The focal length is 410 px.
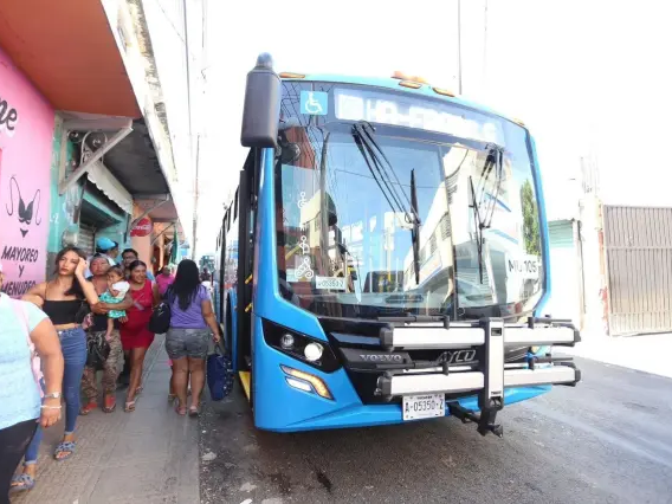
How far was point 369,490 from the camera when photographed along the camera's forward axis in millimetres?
2978

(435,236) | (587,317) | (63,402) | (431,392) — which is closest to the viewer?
(431,392)

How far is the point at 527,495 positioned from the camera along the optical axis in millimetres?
2935

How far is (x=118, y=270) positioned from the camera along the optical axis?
446 centimetres

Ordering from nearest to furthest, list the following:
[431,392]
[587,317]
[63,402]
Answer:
[431,392]
[63,402]
[587,317]

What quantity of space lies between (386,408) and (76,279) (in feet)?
8.84

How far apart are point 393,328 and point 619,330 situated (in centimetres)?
1044

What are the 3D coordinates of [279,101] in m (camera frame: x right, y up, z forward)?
(-0.37, 1.00, 2.72)

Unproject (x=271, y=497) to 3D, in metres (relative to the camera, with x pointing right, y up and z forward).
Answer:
(-0.45, -1.73, 2.87)

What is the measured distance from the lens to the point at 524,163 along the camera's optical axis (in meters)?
3.86

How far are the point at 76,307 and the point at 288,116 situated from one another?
7.73 ft

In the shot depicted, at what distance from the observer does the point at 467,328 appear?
287cm

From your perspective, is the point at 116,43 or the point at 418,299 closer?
the point at 418,299

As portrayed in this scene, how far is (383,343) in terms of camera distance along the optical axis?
259cm

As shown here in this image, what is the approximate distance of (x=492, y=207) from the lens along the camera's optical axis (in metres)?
3.50

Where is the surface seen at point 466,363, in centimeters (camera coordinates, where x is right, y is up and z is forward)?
(94, -81, 297)

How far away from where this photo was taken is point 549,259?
151 inches

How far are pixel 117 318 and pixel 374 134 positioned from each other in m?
3.44

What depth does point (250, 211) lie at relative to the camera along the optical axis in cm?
368

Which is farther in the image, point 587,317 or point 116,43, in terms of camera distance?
point 587,317

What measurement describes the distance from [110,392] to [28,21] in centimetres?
364

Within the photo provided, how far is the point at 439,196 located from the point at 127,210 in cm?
970

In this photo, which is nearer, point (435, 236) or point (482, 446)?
point (435, 236)
